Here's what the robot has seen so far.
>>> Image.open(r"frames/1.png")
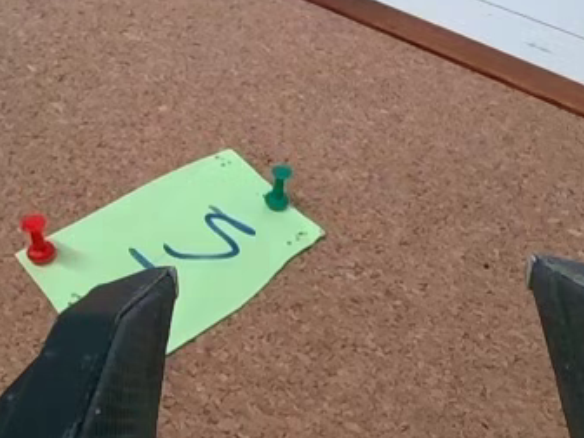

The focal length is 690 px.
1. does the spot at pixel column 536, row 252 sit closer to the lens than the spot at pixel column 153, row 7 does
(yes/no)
Yes
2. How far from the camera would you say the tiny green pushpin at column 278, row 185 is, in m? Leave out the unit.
0.210
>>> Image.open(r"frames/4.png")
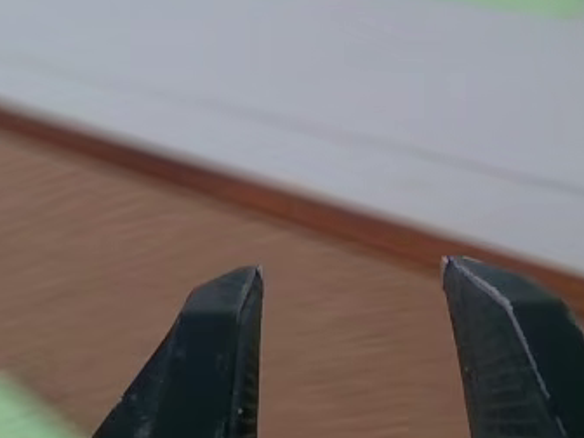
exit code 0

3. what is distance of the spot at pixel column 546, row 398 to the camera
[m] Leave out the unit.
0.065
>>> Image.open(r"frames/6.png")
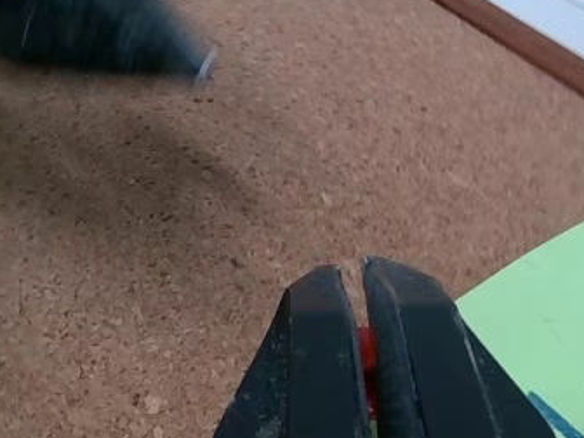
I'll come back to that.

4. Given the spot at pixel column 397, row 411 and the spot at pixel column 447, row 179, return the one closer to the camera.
spot at pixel column 397, row 411
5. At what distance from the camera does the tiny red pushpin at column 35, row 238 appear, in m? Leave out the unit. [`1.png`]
0.187
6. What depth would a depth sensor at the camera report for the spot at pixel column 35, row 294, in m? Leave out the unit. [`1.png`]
0.184
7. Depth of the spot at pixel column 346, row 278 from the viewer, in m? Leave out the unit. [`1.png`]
0.198
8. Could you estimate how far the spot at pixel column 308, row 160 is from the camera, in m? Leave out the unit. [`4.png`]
0.299
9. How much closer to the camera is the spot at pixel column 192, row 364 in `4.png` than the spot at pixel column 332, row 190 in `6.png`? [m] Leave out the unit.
0.129
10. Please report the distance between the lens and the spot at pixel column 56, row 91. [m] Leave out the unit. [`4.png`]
0.356
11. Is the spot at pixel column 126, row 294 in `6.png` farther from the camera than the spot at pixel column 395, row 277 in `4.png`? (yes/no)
No
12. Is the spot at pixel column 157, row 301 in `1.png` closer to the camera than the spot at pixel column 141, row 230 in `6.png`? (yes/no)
Yes
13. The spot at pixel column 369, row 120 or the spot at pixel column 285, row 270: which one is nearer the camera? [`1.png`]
spot at pixel column 285, row 270
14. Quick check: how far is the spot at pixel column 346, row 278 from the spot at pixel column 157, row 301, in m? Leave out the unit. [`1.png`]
0.109
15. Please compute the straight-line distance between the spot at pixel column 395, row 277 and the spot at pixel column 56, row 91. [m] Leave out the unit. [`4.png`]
0.221
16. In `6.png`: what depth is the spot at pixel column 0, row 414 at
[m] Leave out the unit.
0.146
